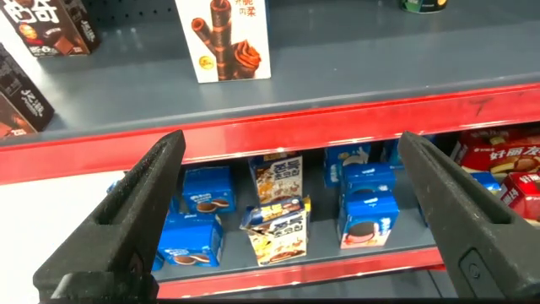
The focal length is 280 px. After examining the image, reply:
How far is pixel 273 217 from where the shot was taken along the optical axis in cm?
45.7

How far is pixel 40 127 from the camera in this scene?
25.0 centimetres

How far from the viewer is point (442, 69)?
0.28 m

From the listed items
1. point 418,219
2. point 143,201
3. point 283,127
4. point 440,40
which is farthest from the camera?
point 418,219

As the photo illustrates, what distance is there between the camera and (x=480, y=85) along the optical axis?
257 millimetres

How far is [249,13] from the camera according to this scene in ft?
0.77

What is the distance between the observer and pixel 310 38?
1.125ft

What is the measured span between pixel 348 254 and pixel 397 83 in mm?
386

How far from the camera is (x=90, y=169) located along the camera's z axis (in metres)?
0.26

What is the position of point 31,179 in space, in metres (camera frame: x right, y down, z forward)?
(-0.225, 0.024, 0.258)

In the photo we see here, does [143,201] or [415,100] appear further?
[415,100]

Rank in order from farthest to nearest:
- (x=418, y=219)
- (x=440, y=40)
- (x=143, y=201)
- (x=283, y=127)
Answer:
(x=418, y=219) > (x=440, y=40) > (x=283, y=127) > (x=143, y=201)

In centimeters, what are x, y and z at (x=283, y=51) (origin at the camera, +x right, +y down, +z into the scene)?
(1.5, -11.9, 32.3)

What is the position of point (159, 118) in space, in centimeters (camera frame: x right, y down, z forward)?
(-9.9, -3.1, 24.7)

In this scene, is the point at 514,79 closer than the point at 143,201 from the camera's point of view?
No

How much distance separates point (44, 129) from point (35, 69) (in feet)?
0.48

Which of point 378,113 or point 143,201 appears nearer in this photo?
point 143,201

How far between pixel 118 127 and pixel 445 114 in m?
0.30

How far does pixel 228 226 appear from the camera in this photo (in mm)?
596

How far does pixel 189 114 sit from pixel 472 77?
0.879 ft

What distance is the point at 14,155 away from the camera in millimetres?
245

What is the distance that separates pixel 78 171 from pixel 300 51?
0.856 ft

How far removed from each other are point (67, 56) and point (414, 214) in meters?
0.67
